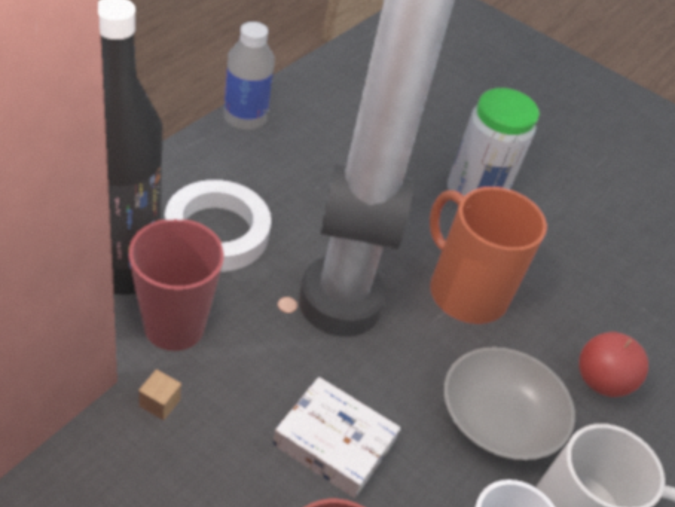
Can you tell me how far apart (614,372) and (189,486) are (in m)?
0.411

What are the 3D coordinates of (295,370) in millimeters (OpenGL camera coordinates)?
(-41, -114, -843)

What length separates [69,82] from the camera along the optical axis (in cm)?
52.6

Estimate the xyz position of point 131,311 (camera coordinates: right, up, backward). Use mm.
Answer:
(-205, -58, -858)

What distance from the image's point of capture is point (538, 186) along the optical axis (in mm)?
1086

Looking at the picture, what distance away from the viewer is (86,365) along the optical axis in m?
0.731

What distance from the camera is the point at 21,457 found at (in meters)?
0.723

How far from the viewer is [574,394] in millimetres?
881

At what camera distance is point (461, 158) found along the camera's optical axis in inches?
39.68

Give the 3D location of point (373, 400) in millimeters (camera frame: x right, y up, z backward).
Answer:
(34, -140, -835)

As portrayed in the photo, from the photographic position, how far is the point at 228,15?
2.814m

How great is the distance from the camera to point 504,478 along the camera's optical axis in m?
0.802

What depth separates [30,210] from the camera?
559mm
